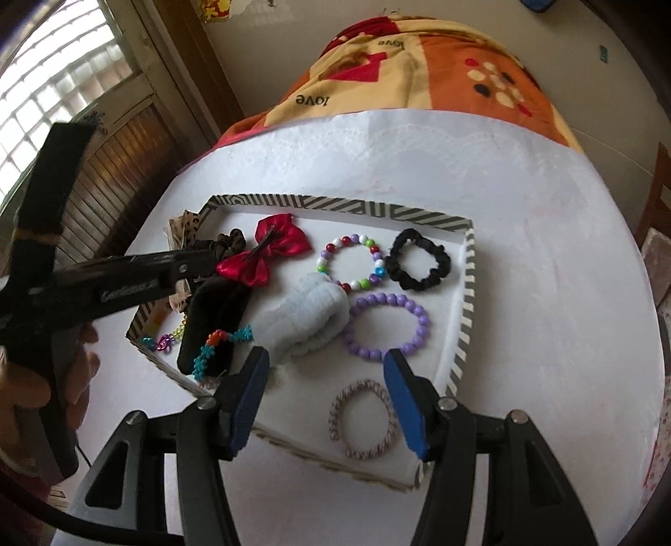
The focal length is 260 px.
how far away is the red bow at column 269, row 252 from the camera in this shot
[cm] 26.5 centimetres
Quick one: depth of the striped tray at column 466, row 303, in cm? 17.8 centimetres
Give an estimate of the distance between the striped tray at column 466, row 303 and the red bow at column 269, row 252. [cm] 19.5 centimetres
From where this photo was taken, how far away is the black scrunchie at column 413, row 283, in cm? 21.3 centimetres
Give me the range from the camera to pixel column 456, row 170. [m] 0.244 metres
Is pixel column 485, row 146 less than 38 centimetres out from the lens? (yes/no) yes
